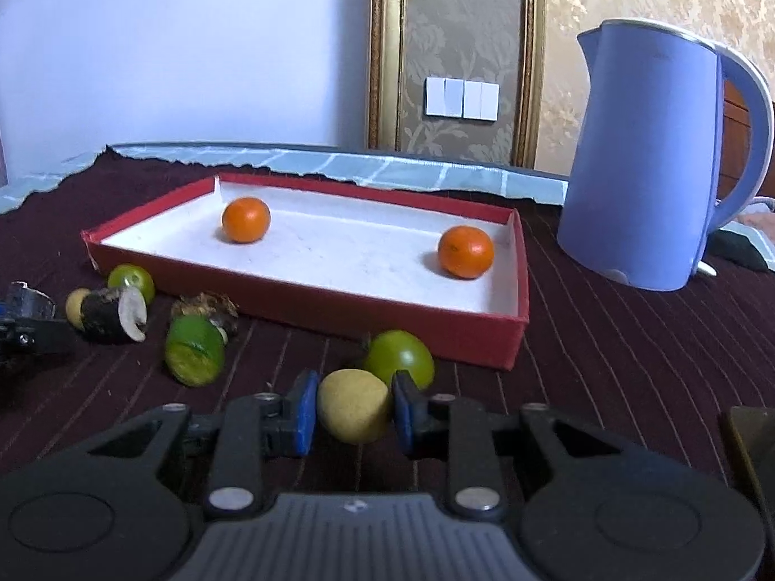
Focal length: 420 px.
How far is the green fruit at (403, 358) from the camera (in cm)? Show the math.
Actual size ≈ 3.3 cm
Opposite edges: (365, 356), (434, 360)
Size in the image = √((434 − 365)² + (360 − 356)²) = 69 px
Depth = focal length × actual size / size in the image = 420 × 3.3 / 69 = 20.1 cm
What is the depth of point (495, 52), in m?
0.845
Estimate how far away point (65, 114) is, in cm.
100.7
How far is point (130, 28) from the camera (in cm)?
90.7
